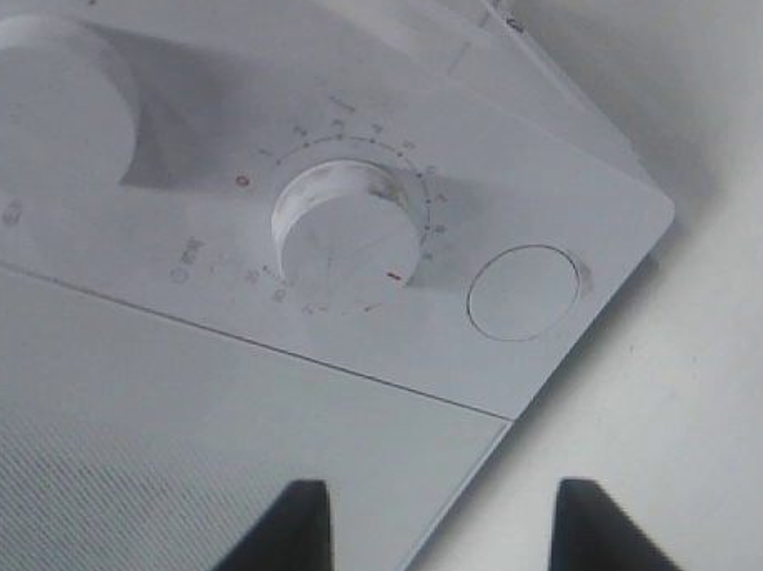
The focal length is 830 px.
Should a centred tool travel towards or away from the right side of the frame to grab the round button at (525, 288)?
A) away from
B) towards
B

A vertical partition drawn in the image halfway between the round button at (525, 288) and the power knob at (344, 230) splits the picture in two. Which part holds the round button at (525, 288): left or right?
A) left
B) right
B

